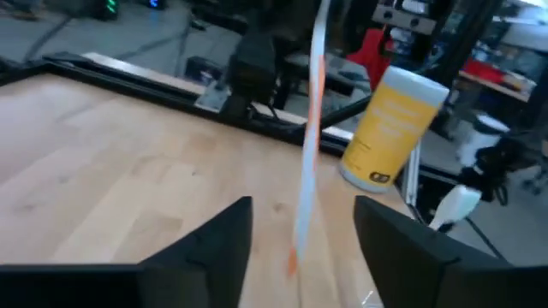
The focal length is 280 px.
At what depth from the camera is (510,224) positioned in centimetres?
249.1

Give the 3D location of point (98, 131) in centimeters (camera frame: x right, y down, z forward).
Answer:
(-27.0, -3.9, 41.8)

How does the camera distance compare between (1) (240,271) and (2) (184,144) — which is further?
(2) (184,144)

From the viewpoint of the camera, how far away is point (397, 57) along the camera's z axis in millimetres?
224

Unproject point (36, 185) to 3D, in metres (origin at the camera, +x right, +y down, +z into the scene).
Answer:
(-0.265, 0.031, 0.302)

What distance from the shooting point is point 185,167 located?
412 mm

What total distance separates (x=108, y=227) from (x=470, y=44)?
0.620 meters

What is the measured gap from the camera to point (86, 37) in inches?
127.31

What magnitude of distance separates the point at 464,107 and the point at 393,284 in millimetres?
5059

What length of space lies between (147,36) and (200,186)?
4.498 m

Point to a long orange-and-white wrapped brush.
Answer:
(306, 162)

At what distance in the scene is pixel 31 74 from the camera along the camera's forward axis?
48.5 cm

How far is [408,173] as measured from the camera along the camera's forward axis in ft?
1.803

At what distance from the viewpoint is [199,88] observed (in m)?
0.660

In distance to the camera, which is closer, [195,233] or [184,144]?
[195,233]

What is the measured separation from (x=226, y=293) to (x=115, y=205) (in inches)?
11.64

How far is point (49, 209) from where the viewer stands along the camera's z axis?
0.927 ft

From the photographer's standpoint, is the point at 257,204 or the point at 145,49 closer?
the point at 257,204
